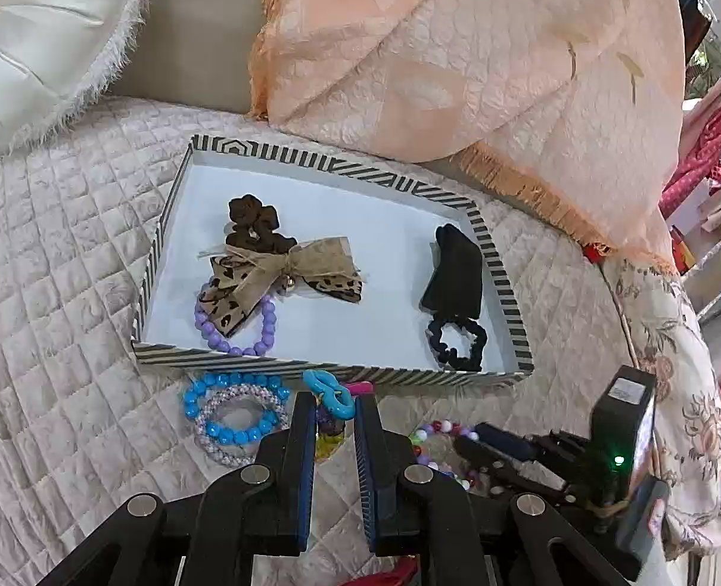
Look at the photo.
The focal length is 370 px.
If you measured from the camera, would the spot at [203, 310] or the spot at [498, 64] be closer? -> The spot at [203, 310].
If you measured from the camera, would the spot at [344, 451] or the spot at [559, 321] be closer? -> The spot at [344, 451].
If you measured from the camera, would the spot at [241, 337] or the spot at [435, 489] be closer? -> The spot at [435, 489].
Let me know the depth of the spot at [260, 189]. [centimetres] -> 34.5 cm.
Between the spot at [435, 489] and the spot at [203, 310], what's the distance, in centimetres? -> 21.9 cm.
